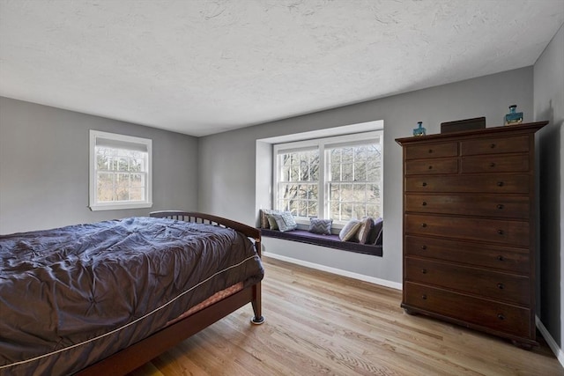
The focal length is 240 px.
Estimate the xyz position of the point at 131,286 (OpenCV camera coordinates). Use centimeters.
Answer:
(-86, 57, 137)

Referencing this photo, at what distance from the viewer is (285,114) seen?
3.82 metres

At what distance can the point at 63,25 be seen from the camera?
67.2 inches

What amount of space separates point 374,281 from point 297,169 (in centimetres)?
227

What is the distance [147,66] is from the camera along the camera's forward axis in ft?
7.45

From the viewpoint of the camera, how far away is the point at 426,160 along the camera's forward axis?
7.48 feet

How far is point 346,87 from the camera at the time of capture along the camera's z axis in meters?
2.76

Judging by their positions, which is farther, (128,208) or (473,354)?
(128,208)

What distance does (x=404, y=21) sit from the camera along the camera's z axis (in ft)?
5.48

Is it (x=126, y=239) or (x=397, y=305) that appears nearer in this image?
(x=126, y=239)

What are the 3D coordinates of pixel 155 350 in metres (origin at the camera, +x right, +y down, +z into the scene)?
(-0.81, 1.04, 1.52)

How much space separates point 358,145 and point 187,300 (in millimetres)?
3134

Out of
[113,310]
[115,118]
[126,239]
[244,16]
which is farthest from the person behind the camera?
[115,118]

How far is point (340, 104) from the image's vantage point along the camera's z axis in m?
3.31

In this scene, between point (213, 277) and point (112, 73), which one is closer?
point (213, 277)

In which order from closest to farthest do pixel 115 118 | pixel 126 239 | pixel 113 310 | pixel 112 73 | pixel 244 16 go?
pixel 113 310 < pixel 244 16 < pixel 126 239 < pixel 112 73 < pixel 115 118

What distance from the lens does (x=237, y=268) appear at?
2033 mm

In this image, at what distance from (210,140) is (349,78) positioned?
3522mm

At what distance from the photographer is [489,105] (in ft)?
8.00

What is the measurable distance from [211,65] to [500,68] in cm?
277

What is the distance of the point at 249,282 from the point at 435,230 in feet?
5.83

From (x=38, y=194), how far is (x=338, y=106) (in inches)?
173

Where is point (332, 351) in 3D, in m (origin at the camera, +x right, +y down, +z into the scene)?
(0.39, 1.25, 1.82)
